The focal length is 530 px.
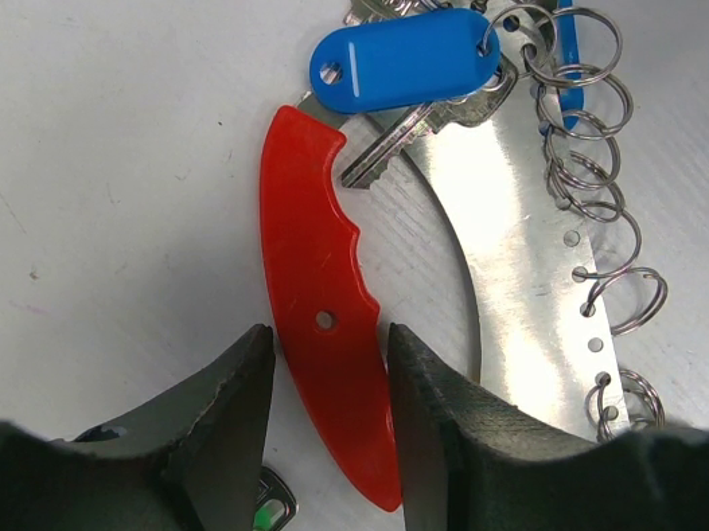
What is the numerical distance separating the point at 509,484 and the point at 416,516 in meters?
0.058

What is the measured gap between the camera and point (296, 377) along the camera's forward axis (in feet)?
0.484

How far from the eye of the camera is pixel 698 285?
0.509ft

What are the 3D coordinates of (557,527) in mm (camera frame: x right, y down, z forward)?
(17, 22, 45)

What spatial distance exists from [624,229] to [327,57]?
0.096m

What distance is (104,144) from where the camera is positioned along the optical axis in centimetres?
14.4

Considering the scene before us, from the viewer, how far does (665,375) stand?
15.7cm

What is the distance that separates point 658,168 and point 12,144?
0.182 meters

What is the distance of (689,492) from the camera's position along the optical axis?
1.26 inches

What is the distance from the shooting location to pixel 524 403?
154mm

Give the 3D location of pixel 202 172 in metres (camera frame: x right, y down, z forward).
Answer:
(-0.043, -0.026, 0.146)

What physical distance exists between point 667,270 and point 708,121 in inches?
1.69

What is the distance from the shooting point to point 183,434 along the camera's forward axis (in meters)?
0.071

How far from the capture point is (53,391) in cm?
15.0

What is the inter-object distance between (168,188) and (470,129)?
0.086 m

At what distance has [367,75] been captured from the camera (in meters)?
0.138

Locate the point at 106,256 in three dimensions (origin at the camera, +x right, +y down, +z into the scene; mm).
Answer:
(-71, -3, 147)

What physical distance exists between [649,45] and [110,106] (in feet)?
0.493
